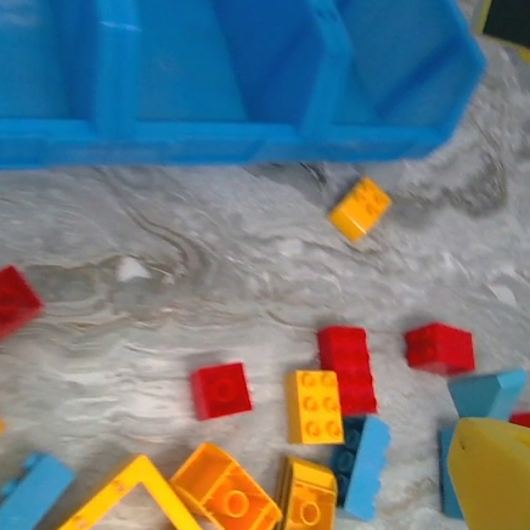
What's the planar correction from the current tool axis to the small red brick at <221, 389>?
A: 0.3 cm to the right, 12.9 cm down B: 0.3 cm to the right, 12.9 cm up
A

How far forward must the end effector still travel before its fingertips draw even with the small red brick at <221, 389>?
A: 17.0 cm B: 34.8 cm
A

